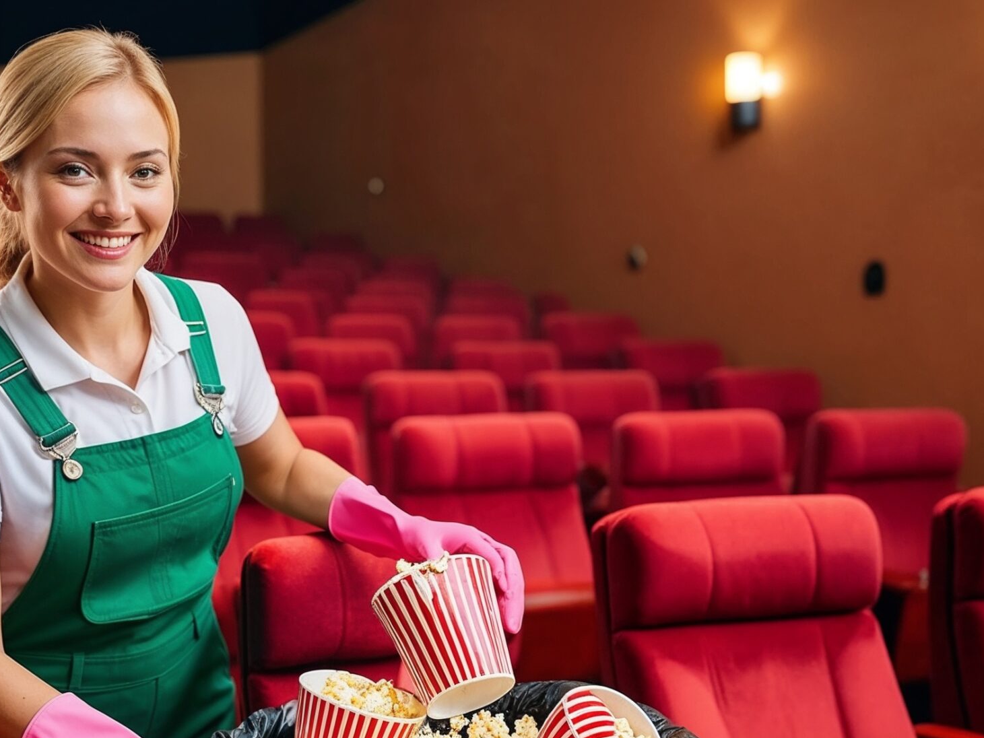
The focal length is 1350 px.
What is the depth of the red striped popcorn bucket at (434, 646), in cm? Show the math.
Endpoints: (425, 561), (459, 715)
Actual size ≈ 11.0 cm
Size in pixels = √((459 - 425)² + (715 - 561)²) = 158 px
Distance from the camera = focal length × actual size / size in pixels = 1350 × 11.0 / 158 = 94.0 cm
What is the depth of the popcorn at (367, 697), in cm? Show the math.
Endpoints: (323, 686), (424, 708)
Actual size ≈ 7.1 cm
Size in pixels = √((424 - 323)² + (708 - 686)²) = 103 px
Distance from the camera = focal length × actual size / size in pixels = 1350 × 7.1 / 103 = 93.1 cm
